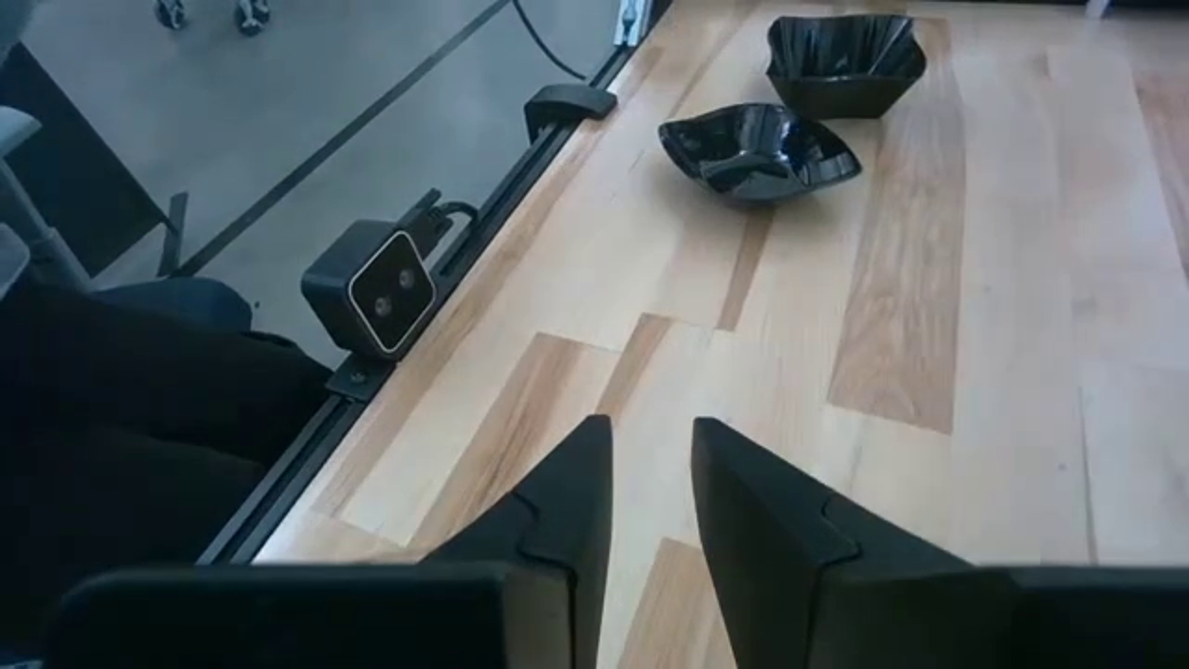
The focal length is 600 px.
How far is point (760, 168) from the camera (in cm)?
31.9
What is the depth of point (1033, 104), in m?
0.360
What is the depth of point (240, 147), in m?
2.183
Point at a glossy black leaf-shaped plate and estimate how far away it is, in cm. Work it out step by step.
Location: (762, 155)
Endpoints: (679, 168), (835, 135)
Span in pixels = √((835 - 679)² + (168 - 135)²) = 159 px
Actual span ≈ 8.5 cm
Distance from the camera = focal length · actual span / span in pixels = 600 · 8.5 / 159 = 32.1 cm
